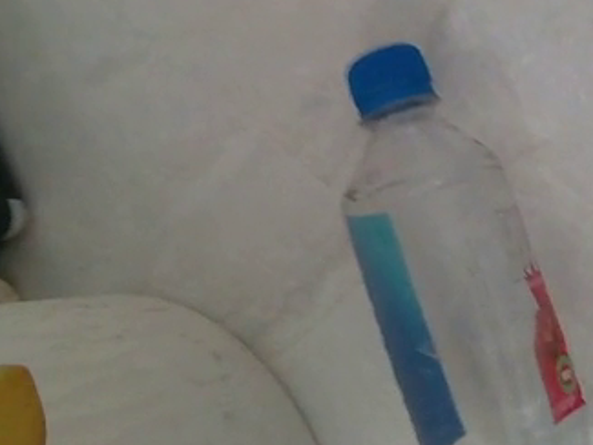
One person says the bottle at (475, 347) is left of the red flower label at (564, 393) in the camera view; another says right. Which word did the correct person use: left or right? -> Left
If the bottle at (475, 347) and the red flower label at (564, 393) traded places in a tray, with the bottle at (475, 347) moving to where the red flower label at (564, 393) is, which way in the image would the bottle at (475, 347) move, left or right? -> Right
